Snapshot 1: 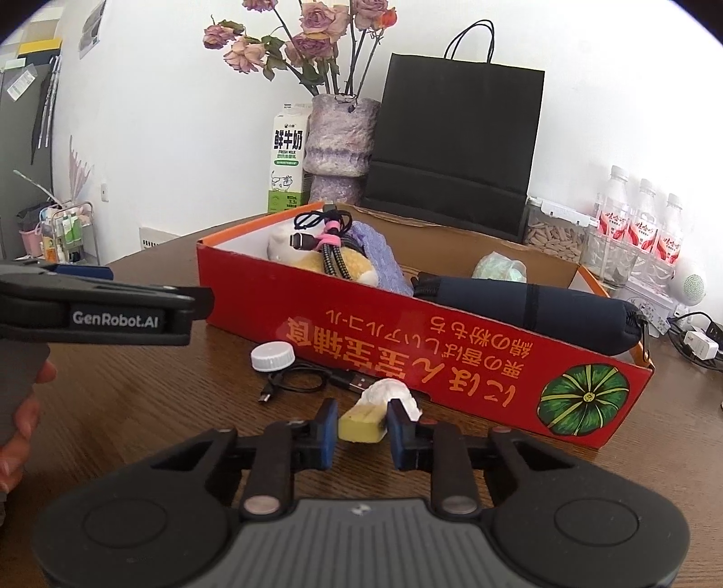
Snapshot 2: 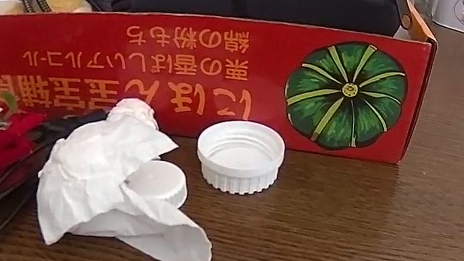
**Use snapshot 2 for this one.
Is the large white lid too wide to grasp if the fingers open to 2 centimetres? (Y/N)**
Y

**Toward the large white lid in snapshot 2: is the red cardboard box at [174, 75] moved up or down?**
down

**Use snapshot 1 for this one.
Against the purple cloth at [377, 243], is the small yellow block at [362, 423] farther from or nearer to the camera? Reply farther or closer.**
closer

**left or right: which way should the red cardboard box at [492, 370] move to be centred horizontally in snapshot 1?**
left

